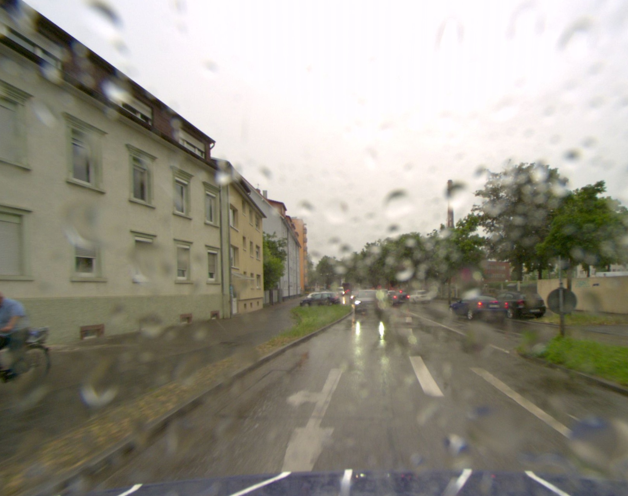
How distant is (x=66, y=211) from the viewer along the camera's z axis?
43.1 feet

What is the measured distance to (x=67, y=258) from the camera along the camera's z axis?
510 inches

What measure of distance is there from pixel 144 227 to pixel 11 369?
36.6 ft

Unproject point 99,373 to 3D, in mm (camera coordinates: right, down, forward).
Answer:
(-4659, 2784, 7930)

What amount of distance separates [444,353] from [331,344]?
141 inches

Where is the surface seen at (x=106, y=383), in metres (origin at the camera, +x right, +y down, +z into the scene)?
(-3.95, 2.64, 6.91)

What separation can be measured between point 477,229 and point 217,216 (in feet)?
65.1

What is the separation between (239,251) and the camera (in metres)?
25.5

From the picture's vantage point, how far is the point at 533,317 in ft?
56.3

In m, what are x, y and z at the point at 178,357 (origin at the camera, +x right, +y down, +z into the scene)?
(-3.61, 2.99, 9.64)

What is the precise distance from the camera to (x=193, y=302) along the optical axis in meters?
19.0

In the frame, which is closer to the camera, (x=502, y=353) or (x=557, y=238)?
(x=502, y=353)

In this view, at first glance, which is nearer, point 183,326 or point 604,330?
point 604,330

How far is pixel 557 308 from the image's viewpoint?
23.7 ft

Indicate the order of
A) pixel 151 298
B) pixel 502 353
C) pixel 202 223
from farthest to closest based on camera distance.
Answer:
1. pixel 202 223
2. pixel 151 298
3. pixel 502 353

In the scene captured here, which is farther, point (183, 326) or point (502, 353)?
point (183, 326)

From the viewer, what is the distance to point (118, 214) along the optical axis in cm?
1518

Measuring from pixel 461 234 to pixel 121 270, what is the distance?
22.1 meters

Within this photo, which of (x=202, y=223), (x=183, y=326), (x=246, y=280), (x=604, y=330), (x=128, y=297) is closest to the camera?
(x=604, y=330)

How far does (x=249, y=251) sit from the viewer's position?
28344mm

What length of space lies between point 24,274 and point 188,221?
8.41m

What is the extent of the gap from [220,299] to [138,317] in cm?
633

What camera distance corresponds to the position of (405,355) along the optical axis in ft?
26.8
